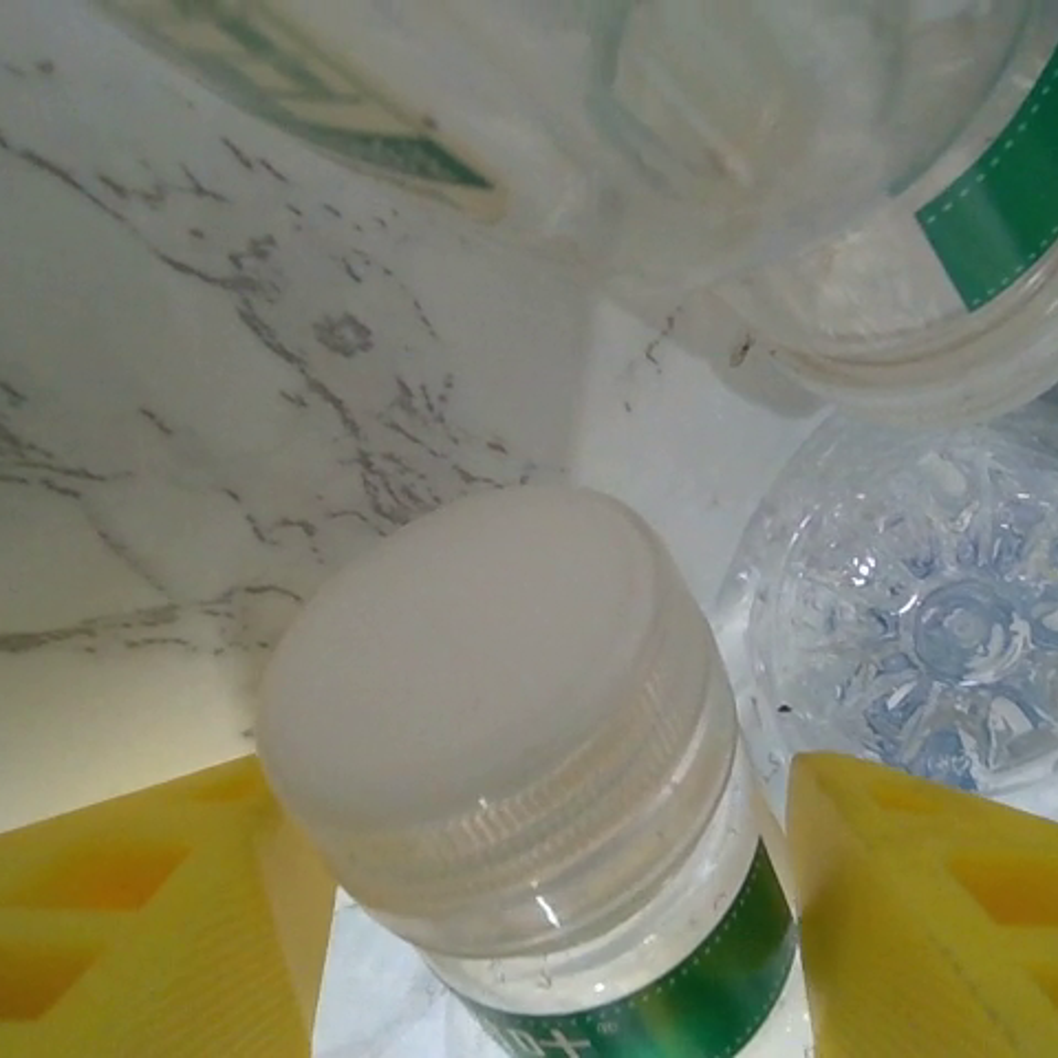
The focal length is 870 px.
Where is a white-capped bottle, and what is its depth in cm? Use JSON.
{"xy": [501, 706], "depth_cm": 7.0}
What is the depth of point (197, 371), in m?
0.075
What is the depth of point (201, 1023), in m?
0.061
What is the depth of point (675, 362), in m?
0.110
